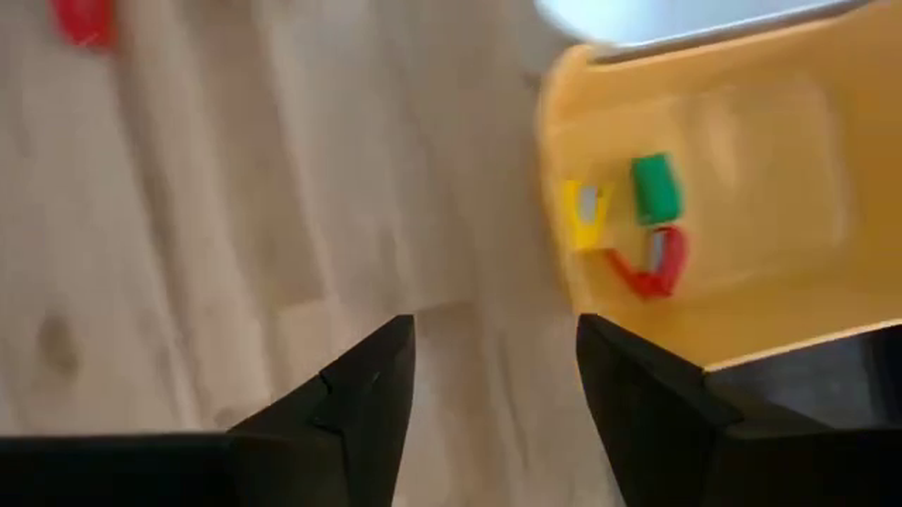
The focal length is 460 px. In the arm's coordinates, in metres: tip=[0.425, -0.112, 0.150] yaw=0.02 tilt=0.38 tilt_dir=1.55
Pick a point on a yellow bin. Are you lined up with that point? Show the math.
Yellow bin: pixel (705, 183)
Where the gripper would land: (473, 291)
Gap right in the image: about 0.135 m
Gap up in the image: about 0.062 m
Image right, in the arm's axes = (cos(yaw), sin(yaw)) = (cos(0.02), sin(0.02)) = (1.000, 0.020)
Image up, in the arm's axes = (-sin(yaw), cos(yaw)) = (-0.020, 1.000)
Move = gap right * image right + gap up * image up = 0.135 * (1.000, 0.020) + 0.062 * (-0.020, 1.000) = (0.134, 0.065) m
Goal = tip + move = (0.425, -0.112) + (0.134, 0.065) = (0.559, -0.047) m
Length of the move = sqrt(0.134^2 + 0.065^2) = 0.149 m
Lined up (within 0.02 m)? 0.149 >= 0.02, so no
